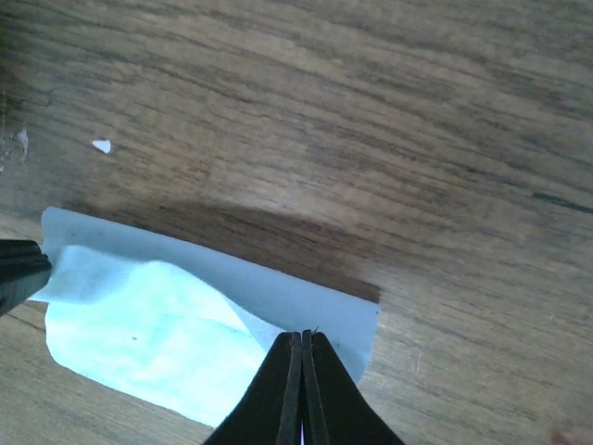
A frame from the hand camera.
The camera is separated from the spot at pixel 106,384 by 16.3 cm.
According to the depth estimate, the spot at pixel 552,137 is 10.7 cm from the camera.
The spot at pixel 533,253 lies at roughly 11.5 cm from the camera.
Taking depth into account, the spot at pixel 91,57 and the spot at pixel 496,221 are 15.4 cm apart.
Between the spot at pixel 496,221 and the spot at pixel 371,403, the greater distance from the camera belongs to the spot at pixel 371,403.
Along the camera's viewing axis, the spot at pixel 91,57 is 13.2 cm out.
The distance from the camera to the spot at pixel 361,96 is 11.6 cm.
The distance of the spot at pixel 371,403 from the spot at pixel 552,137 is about 11.1 cm.
